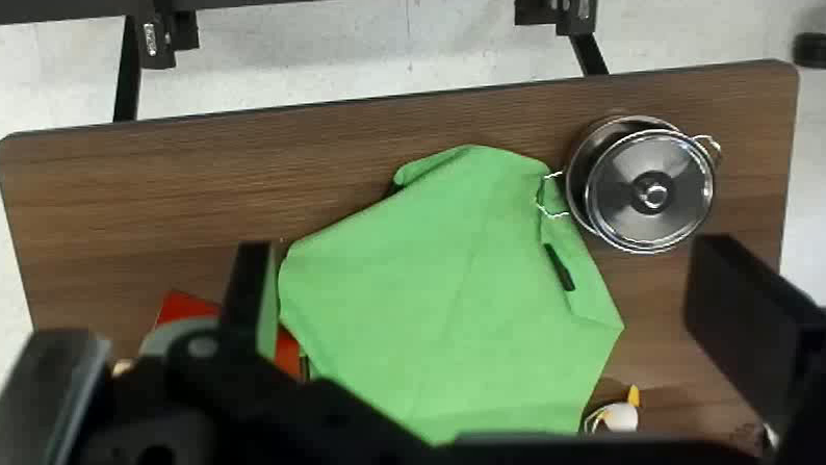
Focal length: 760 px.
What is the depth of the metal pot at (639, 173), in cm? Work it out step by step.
Actual span ≈ 11.0 cm
Edges: (573, 152), (709, 212)
Span in pixels = √((709 - 573)² + (212 - 152)²) = 149 px
Depth = focal length × actual span / span in pixels = 760 × 11.0 / 149 = 56.1 cm
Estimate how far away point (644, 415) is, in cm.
68.9
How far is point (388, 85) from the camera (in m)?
1.29
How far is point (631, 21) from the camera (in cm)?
126.3
